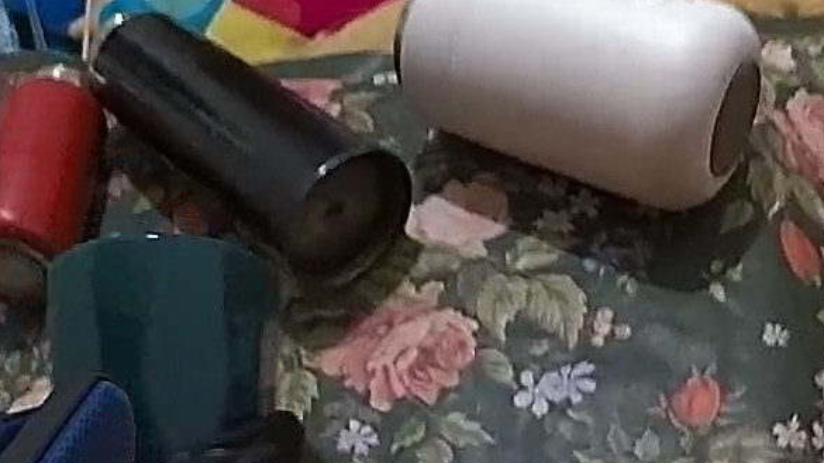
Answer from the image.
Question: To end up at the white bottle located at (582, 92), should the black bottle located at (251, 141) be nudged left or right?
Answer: right

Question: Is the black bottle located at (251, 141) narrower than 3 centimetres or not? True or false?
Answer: false

